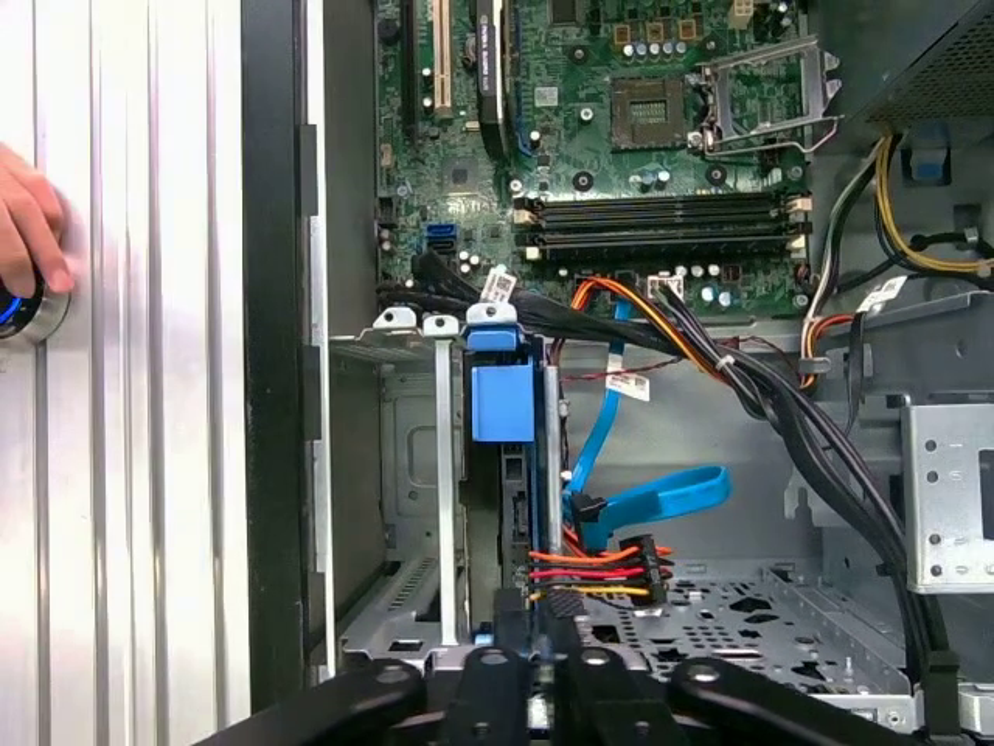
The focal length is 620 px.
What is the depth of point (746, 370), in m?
0.29
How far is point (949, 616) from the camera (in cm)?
23.1
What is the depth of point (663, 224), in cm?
34.1
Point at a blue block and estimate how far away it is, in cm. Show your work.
Location: (502, 392)
Endpoints: (501, 366), (503, 442)
Apparent size = √((503 − 501)² + (442 − 366)²) = 76 px
Physical size ≈ 2.6 cm
Depth = focal length × physical size ÷ apparent size = 620 × 2.6 ÷ 76 = 21.2 cm
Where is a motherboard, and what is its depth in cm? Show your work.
Location: (550, 154)
Endpoints: (378, 160), (805, 160)
Apparent size = 805 − 378 = 427 px
Physical size ≈ 24.2 cm
Depth = focal length × physical size ÷ apparent size = 620 × 24.2 ÷ 427 = 35.1 cm
